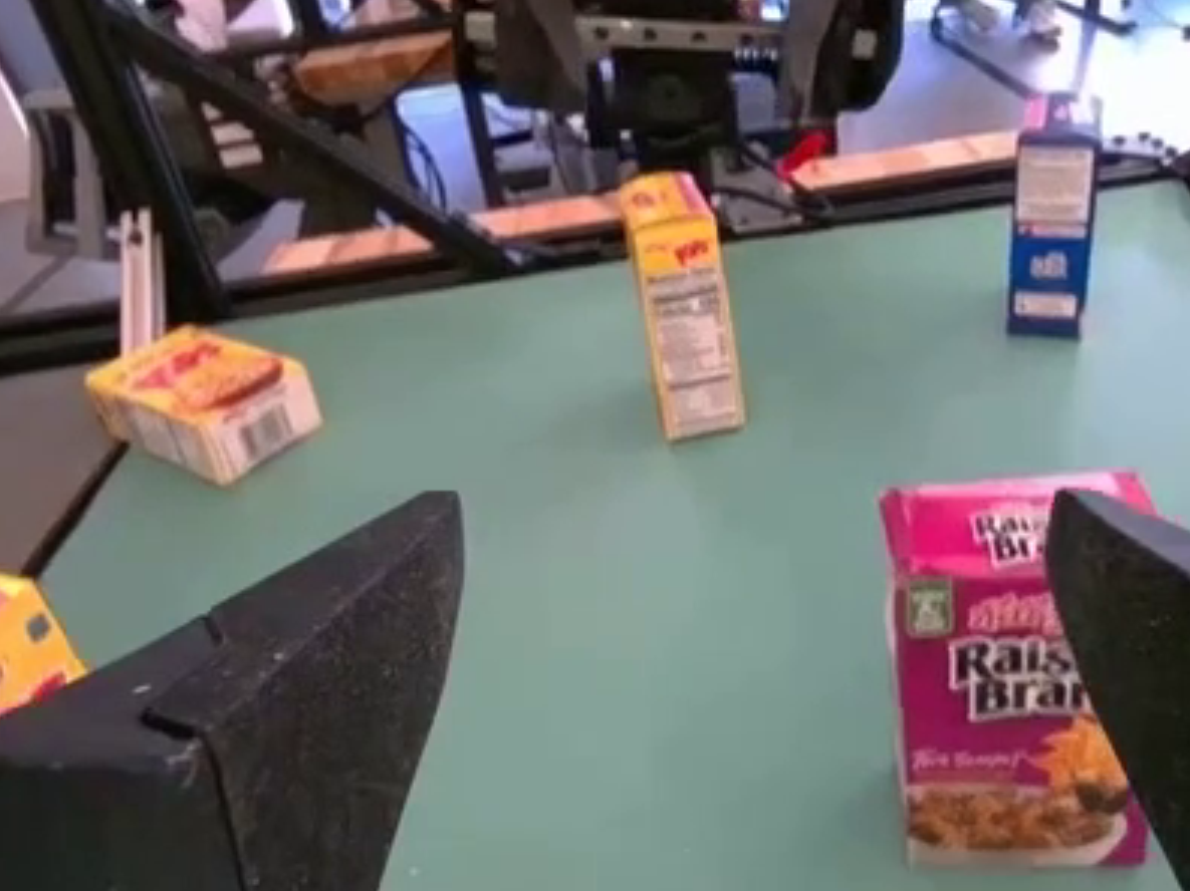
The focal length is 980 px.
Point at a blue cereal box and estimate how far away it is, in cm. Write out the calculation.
Location: (1049, 251)
Edge pixels: (1045, 335), (1061, 95)
Apparent size = √((1061 − 1045)² + (335 − 95)²) = 241 px
Real size ≈ 13.8 cm
Depth = focal length × real size / apparent size = 980 × 13.8 / 241 = 56.1 cm
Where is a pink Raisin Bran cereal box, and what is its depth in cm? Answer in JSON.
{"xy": [1016, 799], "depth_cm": 29.2}
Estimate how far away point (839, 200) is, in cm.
78.2
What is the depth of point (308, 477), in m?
0.554
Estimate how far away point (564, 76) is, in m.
0.353
